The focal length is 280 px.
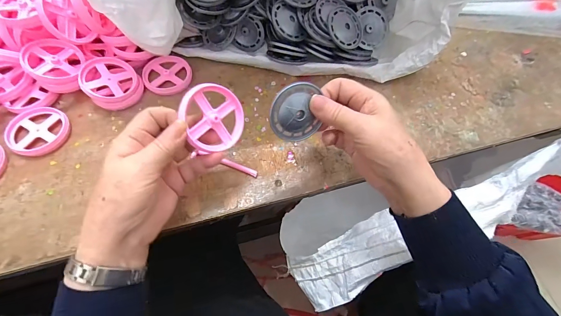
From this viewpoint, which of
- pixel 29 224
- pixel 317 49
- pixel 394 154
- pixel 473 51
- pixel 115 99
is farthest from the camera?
pixel 473 51

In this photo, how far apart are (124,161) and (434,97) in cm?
40.5

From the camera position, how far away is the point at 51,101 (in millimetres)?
362

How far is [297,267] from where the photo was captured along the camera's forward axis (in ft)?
1.362

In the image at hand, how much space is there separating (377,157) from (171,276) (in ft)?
1.066

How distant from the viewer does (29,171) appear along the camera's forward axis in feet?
1.046

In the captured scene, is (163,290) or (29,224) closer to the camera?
(29,224)

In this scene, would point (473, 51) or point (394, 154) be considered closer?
point (394, 154)

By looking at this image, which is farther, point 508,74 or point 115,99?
point 508,74

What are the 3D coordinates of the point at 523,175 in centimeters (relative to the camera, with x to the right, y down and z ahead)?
(28.7, 2.1, 33.3)

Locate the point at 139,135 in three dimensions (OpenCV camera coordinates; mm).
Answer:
(-123, -19, 247)

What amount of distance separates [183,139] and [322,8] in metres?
0.264

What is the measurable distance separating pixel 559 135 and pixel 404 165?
368 mm

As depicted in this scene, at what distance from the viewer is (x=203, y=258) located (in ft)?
1.423

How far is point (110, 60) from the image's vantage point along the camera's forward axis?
1.205 ft

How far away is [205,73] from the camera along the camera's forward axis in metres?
0.403

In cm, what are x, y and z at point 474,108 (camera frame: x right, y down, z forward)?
(27.8, -7.1, 40.4)

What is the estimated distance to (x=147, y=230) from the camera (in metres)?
0.239

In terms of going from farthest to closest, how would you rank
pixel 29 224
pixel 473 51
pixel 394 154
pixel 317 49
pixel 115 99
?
pixel 473 51 > pixel 317 49 > pixel 115 99 > pixel 29 224 > pixel 394 154

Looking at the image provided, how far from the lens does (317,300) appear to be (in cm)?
39.9

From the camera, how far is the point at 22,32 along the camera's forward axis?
0.339m

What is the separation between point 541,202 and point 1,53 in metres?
1.291

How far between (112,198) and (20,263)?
0.154 metres
